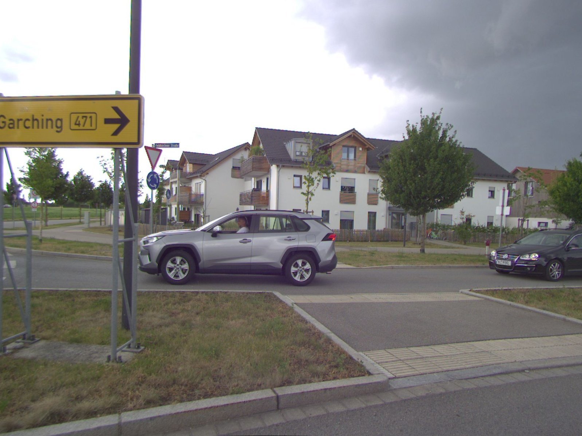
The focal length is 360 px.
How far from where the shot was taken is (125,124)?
122 inches

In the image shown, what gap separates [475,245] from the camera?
25644 mm

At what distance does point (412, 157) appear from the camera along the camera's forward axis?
18296 mm

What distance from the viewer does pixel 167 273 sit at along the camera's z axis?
24.7 feet

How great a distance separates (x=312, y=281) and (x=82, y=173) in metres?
45.1

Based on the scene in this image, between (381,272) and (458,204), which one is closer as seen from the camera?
(381,272)

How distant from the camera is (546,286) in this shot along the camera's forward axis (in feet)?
27.2

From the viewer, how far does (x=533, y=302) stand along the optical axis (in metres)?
6.66

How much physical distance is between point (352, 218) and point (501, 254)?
2203 cm

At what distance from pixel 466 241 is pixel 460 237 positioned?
76cm

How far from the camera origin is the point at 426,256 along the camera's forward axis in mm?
14336

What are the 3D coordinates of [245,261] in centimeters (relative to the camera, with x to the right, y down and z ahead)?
(-100, 91, 769)

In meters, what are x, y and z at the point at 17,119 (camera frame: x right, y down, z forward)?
(-2.54, -0.88, 3.19)

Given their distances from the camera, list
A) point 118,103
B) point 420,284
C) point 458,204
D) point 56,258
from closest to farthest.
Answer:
1. point 118,103
2. point 420,284
3. point 56,258
4. point 458,204

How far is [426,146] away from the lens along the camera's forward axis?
17.5 meters

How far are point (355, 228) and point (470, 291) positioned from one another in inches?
840

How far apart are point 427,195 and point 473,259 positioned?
14.8 feet

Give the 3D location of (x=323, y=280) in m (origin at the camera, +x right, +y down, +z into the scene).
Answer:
(0.76, 1.42, 8.53)

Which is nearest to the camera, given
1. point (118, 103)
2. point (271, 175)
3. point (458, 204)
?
point (118, 103)

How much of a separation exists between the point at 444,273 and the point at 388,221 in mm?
24298

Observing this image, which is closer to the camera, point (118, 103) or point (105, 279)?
point (118, 103)

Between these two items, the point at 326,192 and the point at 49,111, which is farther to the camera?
the point at 326,192

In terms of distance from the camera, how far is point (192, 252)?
750cm
